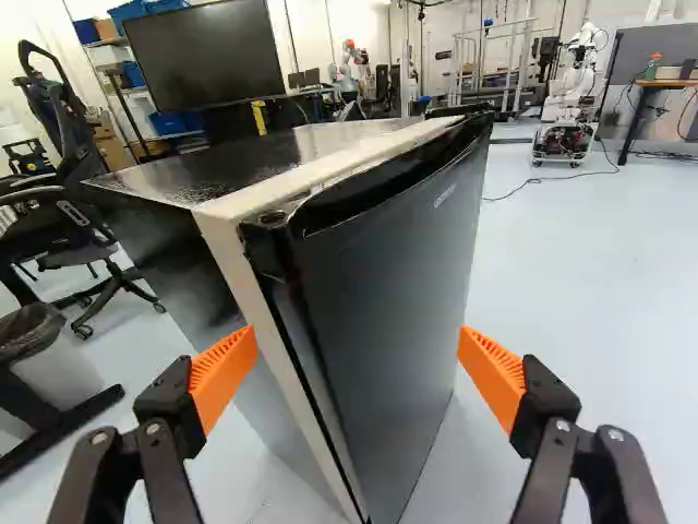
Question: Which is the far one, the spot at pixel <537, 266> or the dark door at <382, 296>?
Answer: Of the two, the spot at pixel <537, 266> and the dark door at <382, 296>, the farther is the spot at pixel <537, 266>.

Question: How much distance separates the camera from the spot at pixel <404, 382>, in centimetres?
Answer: Relative to the camera, the spot at pixel <404, 382> sits at a depth of 36.3 centimetres.

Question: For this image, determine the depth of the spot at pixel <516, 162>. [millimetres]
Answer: From the lens, the spot at pixel <516, 162> is about 3034 millimetres away.

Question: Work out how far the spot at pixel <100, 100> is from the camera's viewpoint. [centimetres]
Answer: The distance from the camera to the spot at pixel <100, 100> is 294.9 centimetres.

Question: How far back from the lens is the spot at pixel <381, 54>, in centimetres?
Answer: The spot at pixel <381, 54> appears at a camera distance of 739.2 centimetres.

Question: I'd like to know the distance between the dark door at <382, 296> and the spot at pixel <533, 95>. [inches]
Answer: Going straight from the dark door at <382, 296> to the spot at pixel <533, 95> covers 283.3 inches.

